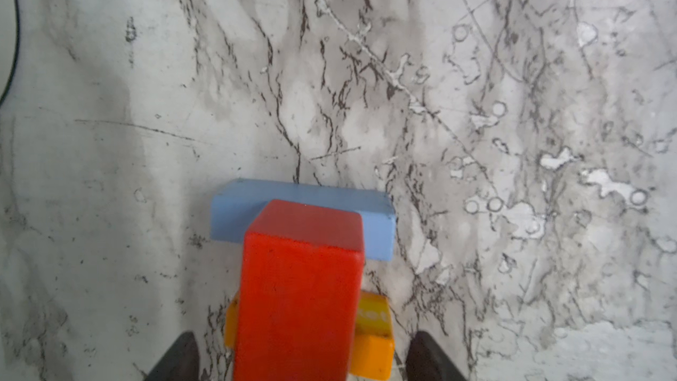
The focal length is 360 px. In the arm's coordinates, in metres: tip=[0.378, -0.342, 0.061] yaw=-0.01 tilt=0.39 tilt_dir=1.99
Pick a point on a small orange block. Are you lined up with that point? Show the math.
Small orange block: pixel (373, 341)
Going straight down, the gripper lands at: (297, 357)
Offset right in the picture ≈ 0.021 m
Offset up in the picture ≈ -0.012 m, after correcting for the viewing angle (in raw pixels, the point is above the landing spot)
Picture right, in the arm's axes = (cos(yaw), sin(yaw)) = (cos(-0.01), sin(-0.01)) = (1.000, -0.010)
Picture up, in the arm's axes = (-sin(yaw), cos(yaw)) = (0.010, 1.000)
Move = offset right × picture right + offset up × picture up = 0.021 × (1.000, -0.010) + (-0.012) × (0.010, 1.000) = (0.021, -0.012) m
Goal = tip + move = (0.378, -0.342) + (0.021, -0.012) = (0.399, -0.354) m
Length of the move = √(0.021² + (-0.012)²) = 0.024 m
Lined up (within 0.02 m)? 0.024 ≥ 0.02, so no
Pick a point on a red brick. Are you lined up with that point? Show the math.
Red brick: pixel (299, 320)
Going straight down, the gripper lands at: (297, 357)
Offset right in the picture ≈ 0.002 m
Offset up in the picture ≈ 0.013 m
Picture right, in the arm's axes = (cos(yaw), sin(yaw)) = (cos(-0.01), sin(-0.01)) = (1.000, -0.010)
Picture up, in the arm's axes = (-sin(yaw), cos(yaw)) = (0.010, 1.000)
Move = offset right × picture right + offset up × picture up = 0.002 × (1.000, -0.010) + 0.013 × (0.010, 1.000) = (0.002, 0.013) m
Goal = tip + move = (0.378, -0.342) + (0.002, 0.013) = (0.380, -0.329) m
Length of the move = √(0.002² + 0.013²) = 0.013 m
Lined up (within 0.02 m)? 0.013 < 0.02, so yes
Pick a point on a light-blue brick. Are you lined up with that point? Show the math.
Light-blue brick: pixel (233, 215)
Going straight down, the gripper lands at: (297, 357)
Offset right in the picture ≈ -0.025 m
Offset up in the picture ≈ 0.028 m
Picture right, in the arm's axes = (cos(yaw), sin(yaw)) = (cos(-0.01), sin(-0.01)) = (1.000, -0.010)
Picture up, in the arm's axes = (-sin(yaw), cos(yaw)) = (0.010, 1.000)
Move = offset right × picture right + offset up × picture up = -0.025 × (1.000, -0.010) + 0.028 × (0.010, 1.000) = (-0.025, 0.028) m
Goal = tip + move = (0.378, -0.342) + (-0.025, 0.028) = (0.353, -0.314) m
Length of the move = √((-0.025)² + 0.028²) = 0.038 m
Lined up (within 0.02 m)? 0.038 ≥ 0.02, so no
